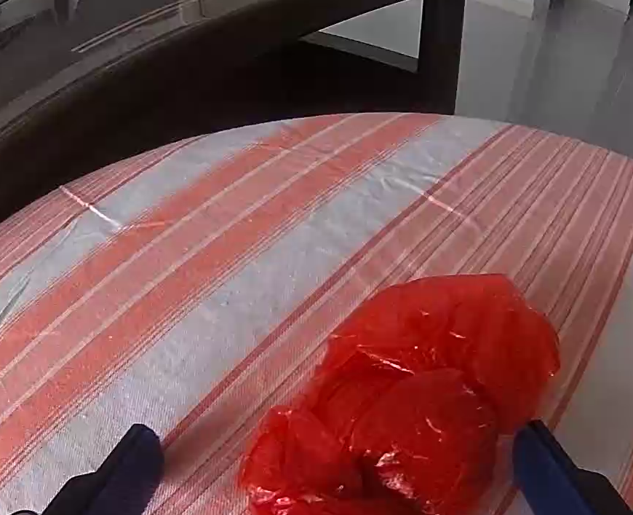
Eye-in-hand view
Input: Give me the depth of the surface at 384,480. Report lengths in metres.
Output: 0.074 metres.
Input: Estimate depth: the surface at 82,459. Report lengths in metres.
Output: 0.106 metres.
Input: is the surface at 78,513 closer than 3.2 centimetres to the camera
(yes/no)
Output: No.
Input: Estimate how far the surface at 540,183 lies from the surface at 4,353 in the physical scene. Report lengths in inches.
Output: 8.9 inches.
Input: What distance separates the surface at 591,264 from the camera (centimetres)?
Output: 14.7 centimetres.
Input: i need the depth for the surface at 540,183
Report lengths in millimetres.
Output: 179 millimetres.
